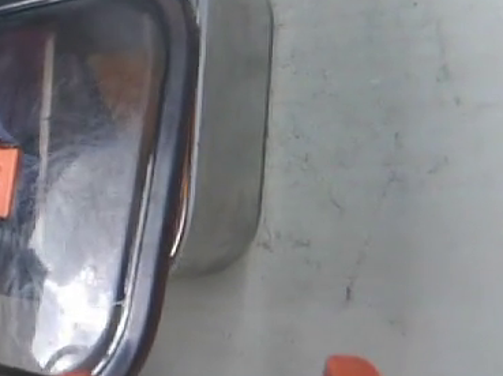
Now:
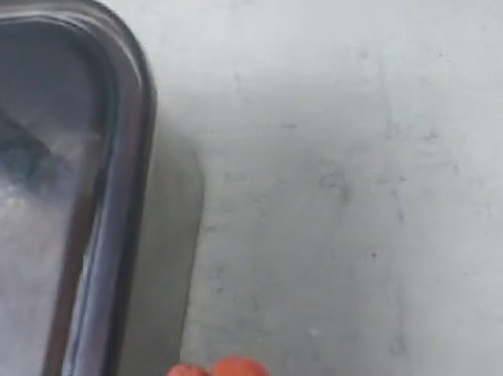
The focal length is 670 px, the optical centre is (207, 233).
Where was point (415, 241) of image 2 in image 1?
out of view
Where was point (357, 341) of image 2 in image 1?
[406, 88]
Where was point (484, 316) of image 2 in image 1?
out of view
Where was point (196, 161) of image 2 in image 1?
out of view
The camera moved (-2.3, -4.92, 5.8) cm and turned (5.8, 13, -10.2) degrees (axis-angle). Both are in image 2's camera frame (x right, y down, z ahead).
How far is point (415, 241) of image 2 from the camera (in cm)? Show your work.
Same point in image 1: out of view, so can't triangulate
Depth by eye ~ 19.4 cm
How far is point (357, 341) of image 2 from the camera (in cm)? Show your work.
Same point in image 1: (406, 88)
Lens distortion: small
Corrected for the turn = (406, 88) rotated by (-5.8, -13, 10.2) degrees = (263, 184)
Parallax in y = 184 - 341 = -157 px
Pixels from centre = 184 - 233 = -49 px
Depth = (focal length * move down - pixels from centre * move ahead) / parallax = (670 * (-4.92) - (-49) * 5.8) / (-157) = (-3296.4 - (-284.2)) / (-157) = -3012.2 / (-157) = 19.2 cm
